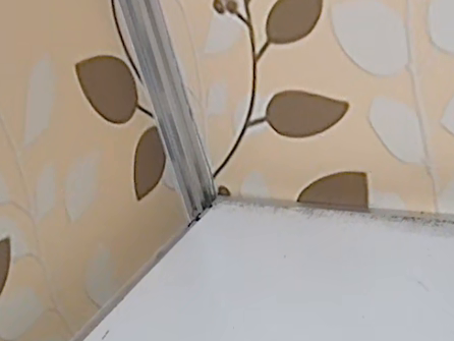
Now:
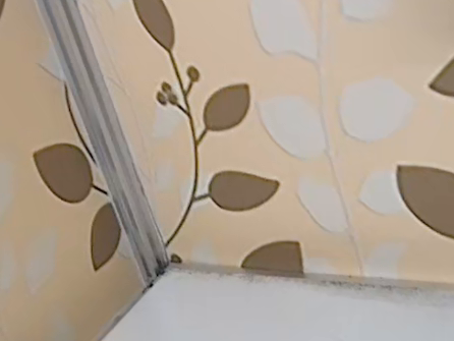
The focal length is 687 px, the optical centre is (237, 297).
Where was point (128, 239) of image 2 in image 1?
[174, 168]
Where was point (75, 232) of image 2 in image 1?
[119, 155]
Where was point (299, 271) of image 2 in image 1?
[364, 206]
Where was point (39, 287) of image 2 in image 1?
[78, 214]
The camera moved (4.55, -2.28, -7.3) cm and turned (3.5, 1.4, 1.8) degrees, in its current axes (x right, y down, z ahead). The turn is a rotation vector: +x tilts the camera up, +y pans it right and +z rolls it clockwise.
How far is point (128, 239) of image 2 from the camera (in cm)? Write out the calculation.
In image 1: (174, 168)
Lens distortion: small, but non-square pixels can throw off triangulation
Estimated depth ≈ 97.6 cm
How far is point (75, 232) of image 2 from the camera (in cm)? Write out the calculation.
In image 1: (119, 155)
Lens distortion: small, but non-square pixels can throw off triangulation
Estimated depth ≈ 89.6 cm
